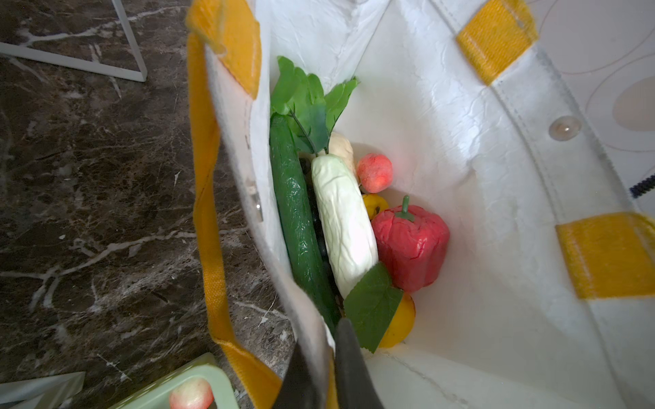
Give the depth of the red pepper seen at column 411, row 244 relative to the camera. -> Looks like 19 cm.
Any idea how far the yellow fruit seen at column 401, row 326 is from the red pepper seen at column 411, row 244? -> Estimated: 8 cm.
Can you tell how far the cucumber seen at column 297, row 219 is from the camera? -> About 19 cm.
quick q: the white vegetable seen at column 345, row 226 farther from cam than the yellow fruit seen at column 401, row 326? True or false? -> false
Looking at this photo, what's the depth of pixel column 416, row 89? -> 19 cm or so.
Please estimate how far pixel column 127, row 190 lies from pixel column 508, row 190. -> Straight line: 34 cm.
